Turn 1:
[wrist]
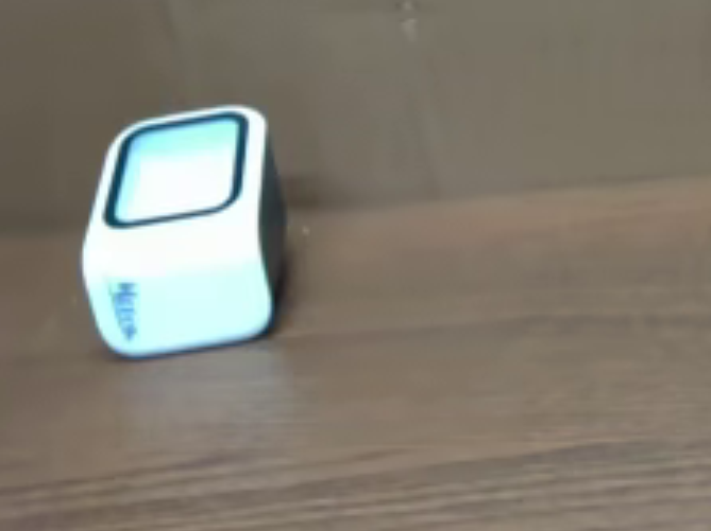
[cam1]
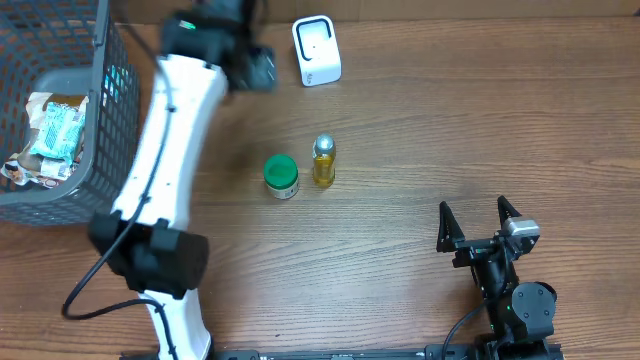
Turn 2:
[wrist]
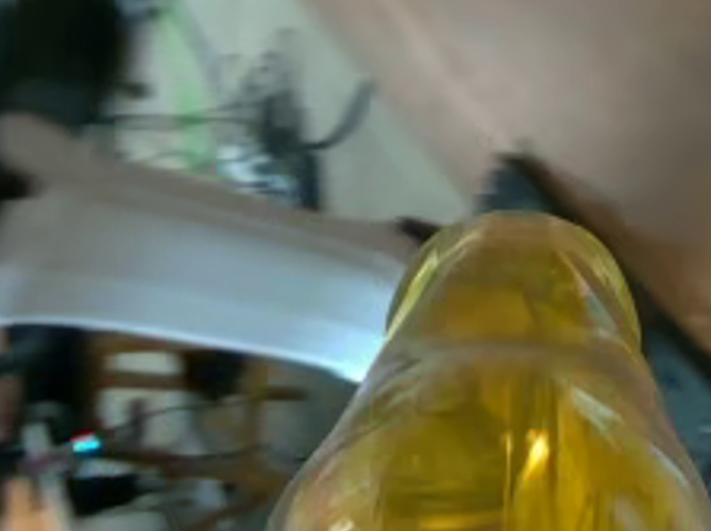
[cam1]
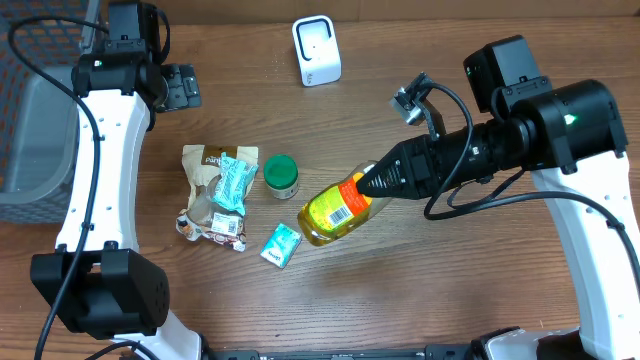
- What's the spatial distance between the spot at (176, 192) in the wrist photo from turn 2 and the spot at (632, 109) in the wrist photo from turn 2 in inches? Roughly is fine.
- About 11 in apart.
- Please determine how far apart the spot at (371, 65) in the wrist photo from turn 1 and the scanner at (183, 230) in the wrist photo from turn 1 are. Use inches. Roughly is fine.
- Roughly 7 in.
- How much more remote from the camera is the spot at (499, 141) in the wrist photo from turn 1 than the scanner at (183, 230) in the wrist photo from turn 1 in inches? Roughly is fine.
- It's 4 in farther away.
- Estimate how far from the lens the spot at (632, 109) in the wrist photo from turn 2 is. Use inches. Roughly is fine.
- Somewhere near 23 in.
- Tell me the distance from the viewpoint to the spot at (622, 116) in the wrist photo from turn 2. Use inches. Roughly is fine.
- 23 in from the camera.
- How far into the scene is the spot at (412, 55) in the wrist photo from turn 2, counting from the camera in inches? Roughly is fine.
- Roughly 31 in.
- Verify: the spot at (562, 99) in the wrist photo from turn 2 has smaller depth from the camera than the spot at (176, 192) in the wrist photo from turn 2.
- No
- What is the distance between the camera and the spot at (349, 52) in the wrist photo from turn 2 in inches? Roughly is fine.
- That's 34 in.
